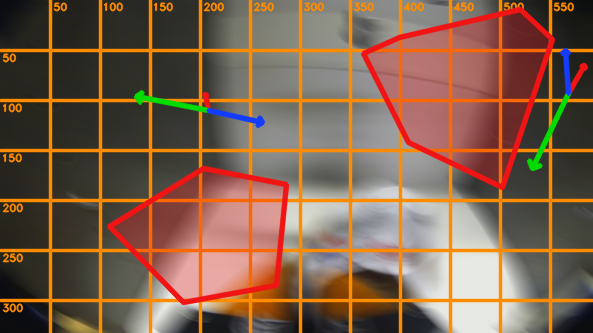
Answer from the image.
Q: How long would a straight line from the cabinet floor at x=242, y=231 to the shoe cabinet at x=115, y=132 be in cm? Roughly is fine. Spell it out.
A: Fifteen centimetres.
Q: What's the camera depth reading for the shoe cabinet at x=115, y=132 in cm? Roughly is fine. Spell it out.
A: Eleven centimetres.
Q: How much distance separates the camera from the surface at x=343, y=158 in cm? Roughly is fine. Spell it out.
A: Twenty-nine centimetres.
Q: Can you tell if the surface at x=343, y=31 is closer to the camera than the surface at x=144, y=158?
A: No.
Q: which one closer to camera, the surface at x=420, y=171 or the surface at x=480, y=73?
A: The surface at x=480, y=73.
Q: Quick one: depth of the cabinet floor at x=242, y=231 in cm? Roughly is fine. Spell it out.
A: Twenty-one centimetres.
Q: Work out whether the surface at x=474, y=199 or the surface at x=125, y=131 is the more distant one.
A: The surface at x=474, y=199.
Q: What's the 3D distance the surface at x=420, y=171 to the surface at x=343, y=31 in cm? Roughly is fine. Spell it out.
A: Twenty-three centimetres.
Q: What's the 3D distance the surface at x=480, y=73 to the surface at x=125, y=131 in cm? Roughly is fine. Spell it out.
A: Thirty-six centimetres.
